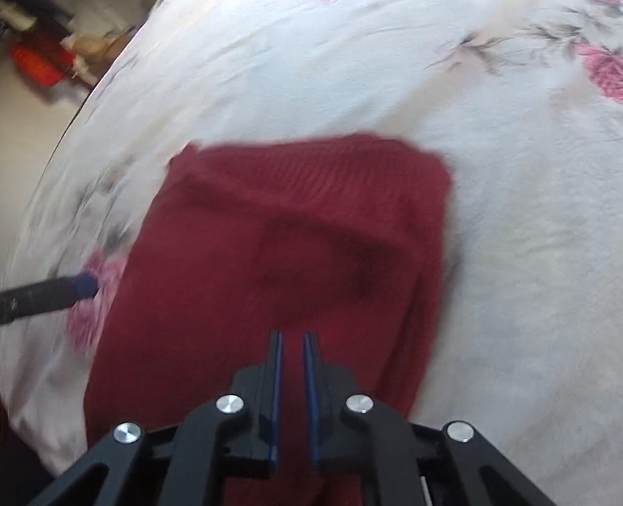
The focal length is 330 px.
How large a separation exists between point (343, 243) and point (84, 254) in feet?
1.09

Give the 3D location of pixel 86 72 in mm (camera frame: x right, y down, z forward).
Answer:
(-1501, -1255, 1591)

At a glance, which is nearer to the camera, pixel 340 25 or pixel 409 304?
pixel 409 304

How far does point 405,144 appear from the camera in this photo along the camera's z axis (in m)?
0.23

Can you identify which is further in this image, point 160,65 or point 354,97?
point 160,65

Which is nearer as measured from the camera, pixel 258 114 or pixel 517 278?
pixel 517 278

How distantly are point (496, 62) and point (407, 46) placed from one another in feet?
0.32

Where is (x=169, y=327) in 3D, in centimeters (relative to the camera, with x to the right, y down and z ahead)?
(-10.0, 5.2, 21.1)

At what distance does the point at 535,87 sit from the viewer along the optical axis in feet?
0.68

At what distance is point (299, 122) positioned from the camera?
0.966ft

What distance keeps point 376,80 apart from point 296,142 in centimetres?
10.2

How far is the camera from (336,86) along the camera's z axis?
298 millimetres

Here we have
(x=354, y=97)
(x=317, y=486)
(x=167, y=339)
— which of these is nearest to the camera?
(x=317, y=486)

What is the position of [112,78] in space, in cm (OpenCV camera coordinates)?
(-49.9, -45.4, 63.8)

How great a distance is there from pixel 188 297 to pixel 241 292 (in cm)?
4.3

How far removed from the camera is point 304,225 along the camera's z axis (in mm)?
207

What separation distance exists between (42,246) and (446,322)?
1.871 feet

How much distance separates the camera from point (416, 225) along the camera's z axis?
0.20 meters

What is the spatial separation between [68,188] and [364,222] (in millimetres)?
517

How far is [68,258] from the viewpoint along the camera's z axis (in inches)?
13.80

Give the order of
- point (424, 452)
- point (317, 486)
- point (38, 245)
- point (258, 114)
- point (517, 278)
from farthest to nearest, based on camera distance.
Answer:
point (38, 245) > point (258, 114) > point (517, 278) > point (317, 486) > point (424, 452)

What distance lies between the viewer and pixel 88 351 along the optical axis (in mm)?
275

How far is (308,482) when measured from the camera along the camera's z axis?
0.14 m
